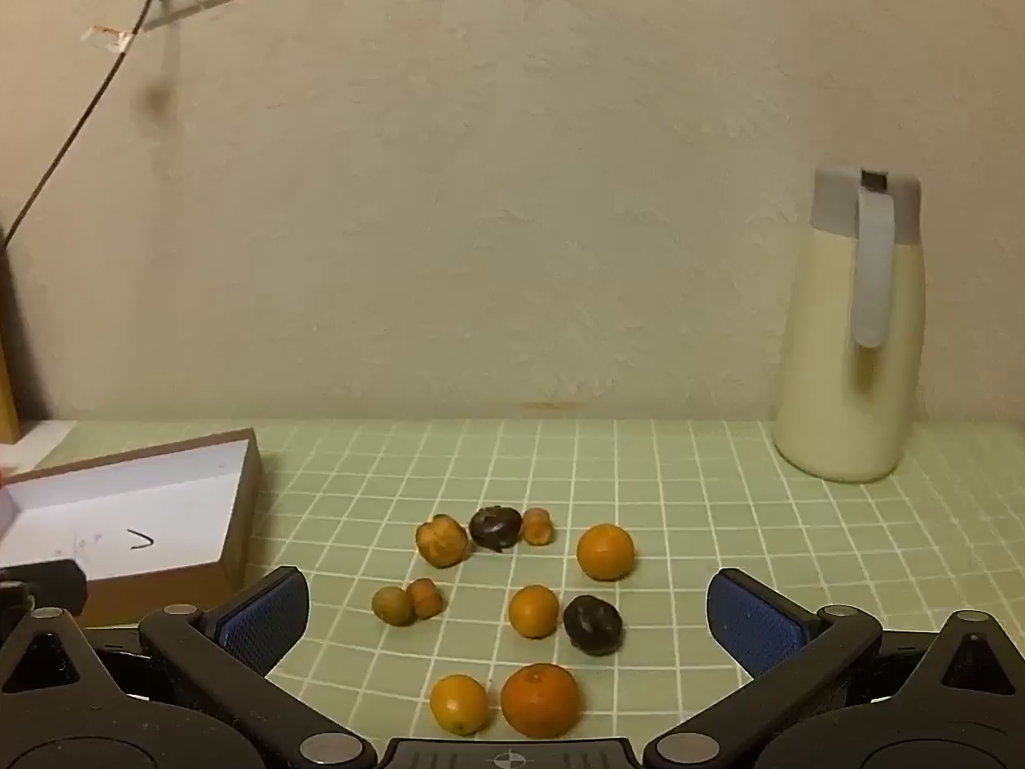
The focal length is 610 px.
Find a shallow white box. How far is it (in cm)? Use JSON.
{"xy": [155, 526], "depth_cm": 48.1}
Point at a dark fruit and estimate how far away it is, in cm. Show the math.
Pixel: (593, 626)
Edge pixels: (564, 611), (621, 640)
Size in the image = sqrt((621 - 564)**2 + (640 - 611)**2) = 64 px
True size ~ 3.9 cm
Depth = focal length * true size / size in the image = 610 * 3.9 / 64 = 37.2 cm
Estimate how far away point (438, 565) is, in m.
0.430
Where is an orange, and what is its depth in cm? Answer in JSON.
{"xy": [540, 699], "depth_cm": 29.1}
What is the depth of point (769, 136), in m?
0.485
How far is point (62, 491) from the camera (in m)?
0.511
